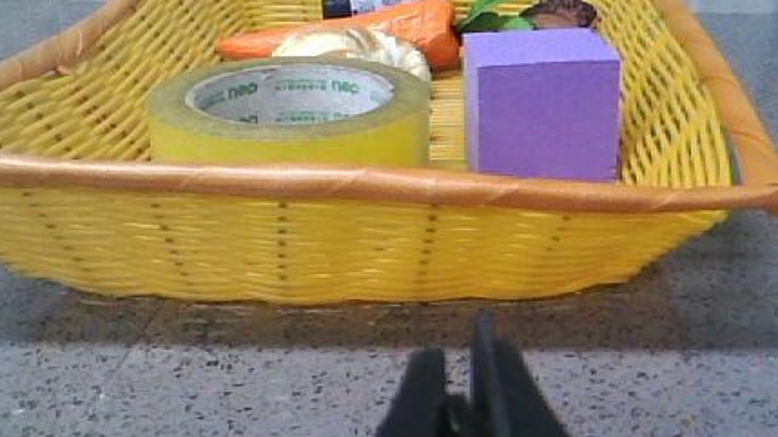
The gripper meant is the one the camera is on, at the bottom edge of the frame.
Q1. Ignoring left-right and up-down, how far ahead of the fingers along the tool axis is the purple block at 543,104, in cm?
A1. 25.3

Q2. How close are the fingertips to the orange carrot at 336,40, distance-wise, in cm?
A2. 35.2

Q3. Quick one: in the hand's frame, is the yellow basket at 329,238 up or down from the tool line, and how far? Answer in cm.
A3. down: 5.1

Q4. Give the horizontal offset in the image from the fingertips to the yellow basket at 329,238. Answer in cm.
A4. left: 4.3

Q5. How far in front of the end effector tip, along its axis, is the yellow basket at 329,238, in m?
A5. 0.164

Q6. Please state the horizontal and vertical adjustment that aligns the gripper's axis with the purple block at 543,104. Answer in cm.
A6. right: 3.3, down: 3.1

